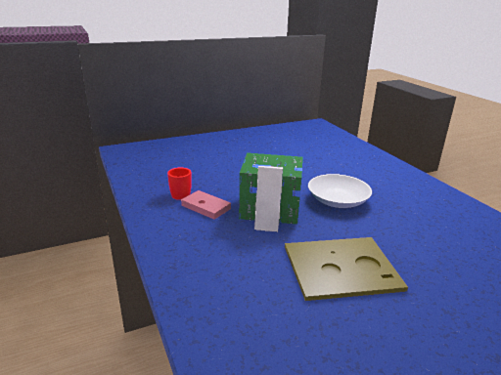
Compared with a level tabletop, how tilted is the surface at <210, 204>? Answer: ~1 degree
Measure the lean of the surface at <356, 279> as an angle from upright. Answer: ~90 degrees
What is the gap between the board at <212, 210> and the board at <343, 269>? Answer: ~17.4 centimetres
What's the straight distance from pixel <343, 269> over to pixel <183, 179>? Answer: ~41.1 centimetres
